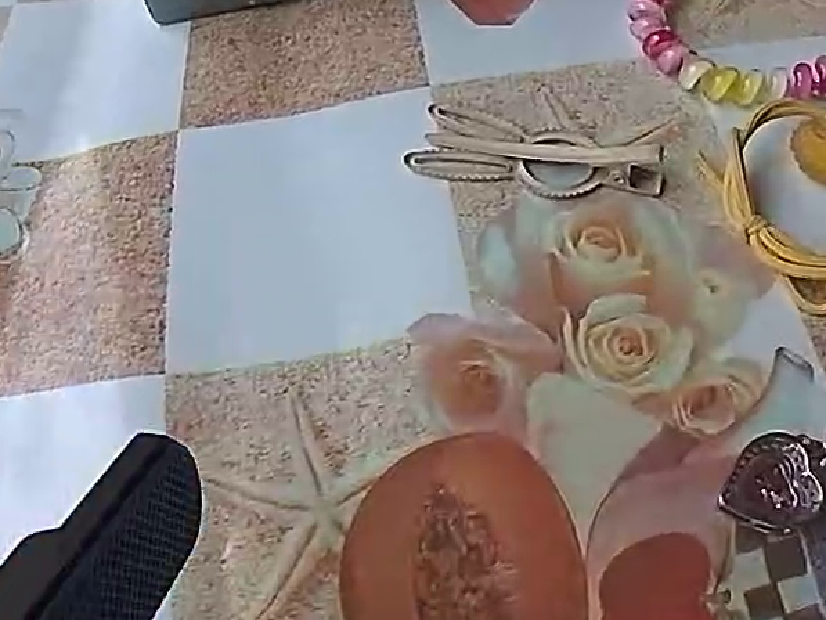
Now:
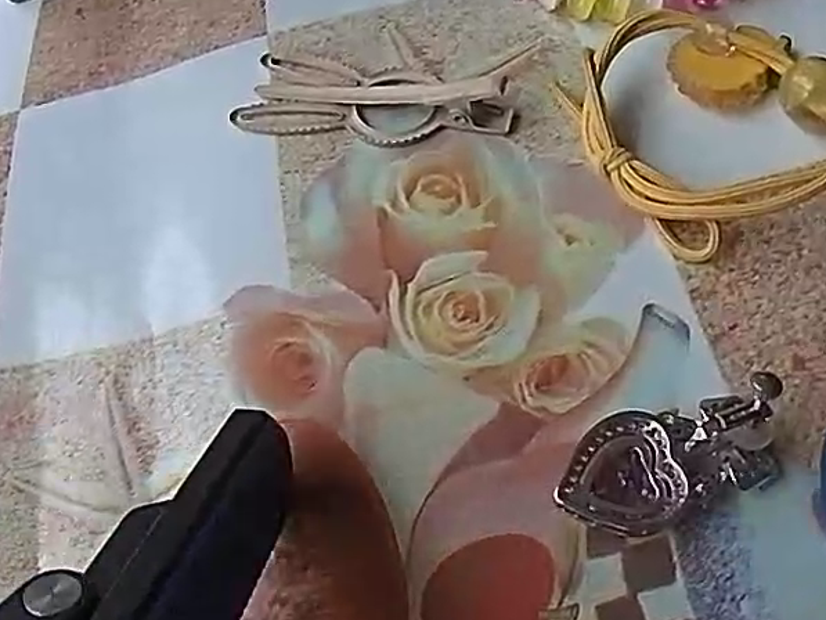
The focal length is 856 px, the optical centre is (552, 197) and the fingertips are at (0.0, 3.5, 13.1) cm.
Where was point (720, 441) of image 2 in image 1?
out of view
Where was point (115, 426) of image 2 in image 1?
[302, 433]
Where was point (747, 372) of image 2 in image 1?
out of view
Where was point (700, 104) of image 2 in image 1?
[817, 181]
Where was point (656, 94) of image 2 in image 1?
[781, 170]
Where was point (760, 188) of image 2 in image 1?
out of view
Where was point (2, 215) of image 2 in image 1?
[168, 229]
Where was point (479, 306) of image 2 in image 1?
[641, 341]
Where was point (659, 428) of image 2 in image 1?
[798, 448]
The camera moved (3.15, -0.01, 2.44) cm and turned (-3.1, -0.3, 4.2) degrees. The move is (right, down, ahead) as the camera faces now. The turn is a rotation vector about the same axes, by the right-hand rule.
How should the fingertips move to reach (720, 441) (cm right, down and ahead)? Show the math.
In image 1: out of view, so can't triangulate
Estimated depth ~ 11.8 cm
Right of the camera ~ 2.4 cm
Down from the camera ~ 3.5 cm
From the fingertips = (right, down, depth) - fingertips = (2.4, 3.5, 11.8) - (0.0, 3.5, 13.1) = (2.4, 0.0, -1.3) cm
If I closed now, would that point be between the fingertips? maybe
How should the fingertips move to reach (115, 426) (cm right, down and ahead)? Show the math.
In image 1: (302, 433)
Lens distortion: too large to triangulate
Estimated depth ~ 12.7 cm
Right of the camera ~ -7.4 cm
Down from the camera ~ 3.9 cm
From the fingertips = (right, down, depth) - fingertips = (-7.4, 3.9, 12.7) - (0.0, 3.5, 13.1) = (-7.4, 0.4, -0.4) cm
If I closed now, would that point be between the fingertips? no
